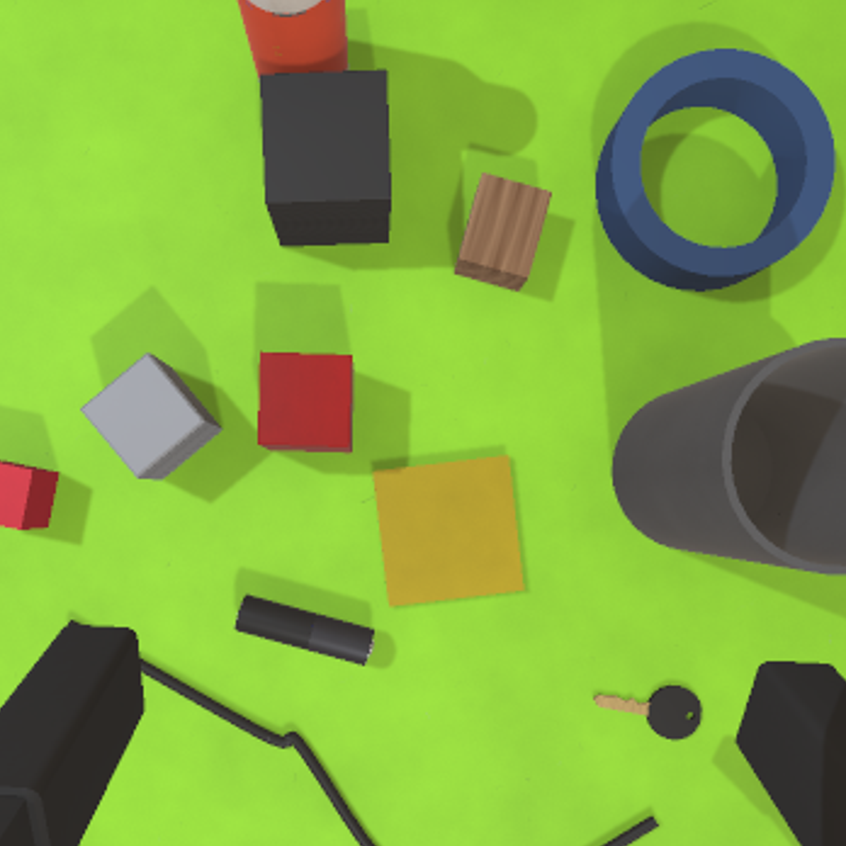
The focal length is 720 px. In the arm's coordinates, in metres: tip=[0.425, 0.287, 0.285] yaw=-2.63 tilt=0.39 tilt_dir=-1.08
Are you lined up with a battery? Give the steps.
Battery: pixel (305, 630)
Where the gripper would land: (391, 549)
Gap right in the picture ~ -0.040 m
Gap up in the picture ~ -0.040 m
Picture right, in the arm's axes = (cos(yaw), sin(yaw)) = (cos(-2.63), sin(-2.63)) = (-0.872, -0.490)
Picture up, in the arm's axes = (-sin(yaw), cos(yaw)) = (0.490, -0.872)
Move = gap right * picture right + gap up * picture up = -0.040 * (-0.872, -0.490) + (-0.040) * (0.490, -0.872) = (0.015, 0.054) m
Target = tip + move = (0.425, 0.287) + (0.015, 0.054) = (0.440, 0.341) m
Length of the move = sqrt(0.015**2 + 0.054**2) = 0.056 m
Lined up (within 0.02 m)? 0.056 >= 0.02, so no
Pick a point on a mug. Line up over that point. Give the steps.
Mug: pixel (801, 463)
Where the gripper would land: (391, 549)
Gap right in the picture ~ 0.184 m
Gap up in the picture ~ 0.049 m
Picture right, in the arm's axes = (cos(yaw), sin(yaw)) = (cos(-2.63), sin(-2.63)) = (-0.872, -0.490)
Picture up, in the arm's axes = (-sin(yaw), cos(yaw)) = (0.490, -0.872)
Move = gap right * picture right + gap up * picture up = 0.184 * (-0.872, -0.490) + 0.049 * (0.490, -0.872) = (-0.136, -0.133) m
Target = tip + move = (0.425, 0.287) + (-0.136, -0.133) = (0.289, 0.154) m
Length of the move = sqrt((-0.136)**2 + (-0.133)**2) = 0.190 m
Lined up to begin with (within 0.02 m)? 0.190 >= 0.02, so no
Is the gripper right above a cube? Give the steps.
Cube: pixel (305, 402)
Where the gripper would land: (391, 549)
Gap right in the picture ~ -0.042 m
Gap up in the picture ~ 0.065 m
Picture right, in the arm's axes = (cos(yaw), sin(yaw)) = (cos(-2.63), sin(-2.63)) = (-0.872, -0.490)
Picture up, in the arm's axes = (-sin(yaw), cos(yaw)) = (0.490, -0.872)
Move = gap right * picture right + gap up * picture up = -0.042 * (-0.872, -0.490) + 0.065 * (0.490, -0.872) = (0.068, -0.036) m
Target = tip + move = (0.425, 0.287) + (0.068, -0.036) = (0.493, 0.251) m
Length of the move = sqrt(0.068**2 + (-0.036)**2) = 0.077 m
Lined up (within 0.02 m)? 0.077 >= 0.02, so no
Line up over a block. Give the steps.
Block: pixel (502, 232)
Where the gripper would land: (391, 549)
Gap right in the picture ~ 0.043 m
Gap up in the picture ~ 0.149 m
Picture right, in the arm's axes = (cos(yaw), sin(yaw)) = (cos(-2.63), sin(-2.63)) = (-0.872, -0.490)
Picture up, in the arm's axes = (-sin(yaw), cos(yaw)) = (0.490, -0.872)
Move = gap right * picture right + gap up * picture up = 0.043 * (-0.872, -0.490) + 0.149 * (0.490, -0.872) = (0.036, -0.151) m
Target = tip + move = (0.425, 0.287) + (0.036, -0.151) = (0.461, 0.136) m
Length of the move = sqrt(0.036**2 + (-0.151)**2) = 0.155 m
Lined up to begin with (within 0.02 m)? 0.155 >= 0.02, so no
